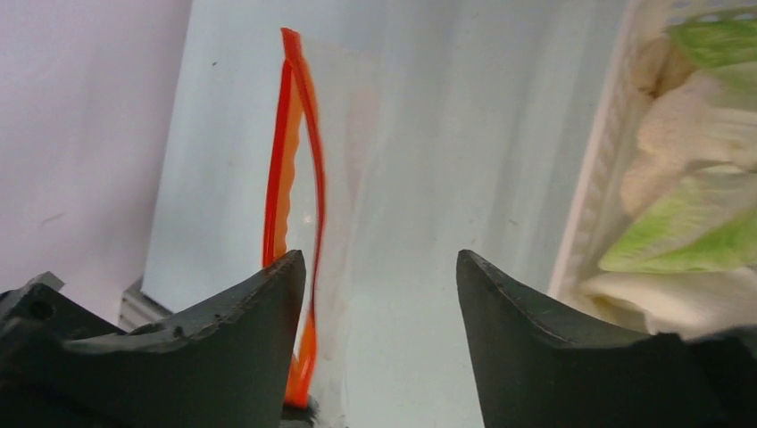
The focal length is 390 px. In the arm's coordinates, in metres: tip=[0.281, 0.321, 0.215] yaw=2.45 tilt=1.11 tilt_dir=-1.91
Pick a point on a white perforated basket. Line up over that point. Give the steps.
White perforated basket: at (597, 222)
Going straight down, the gripper lands at: (519, 259)
Error right in the picture ≈ 0.063 m
Error up in the picture ≈ 0.022 m
Picture right, in the arm's axes = (cos(yaw), sin(yaw)) = (cos(2.45), sin(2.45)) = (-0.770, 0.638)
Picture up, in the arm's axes = (-sin(yaw), cos(yaw)) = (-0.638, -0.770)
Move = error right × picture right + error up × picture up = 0.063 × (-0.770, 0.638) + 0.022 × (-0.638, -0.770) = (-0.063, 0.023) m
Goal = tip + move = (0.281, 0.321) + (-0.063, 0.023) = (0.218, 0.344) m
Distance to move = √((-0.063)² + 0.023²) = 0.067 m
Already lined up (within 0.02 m)? 0.067 ≥ 0.02, so no
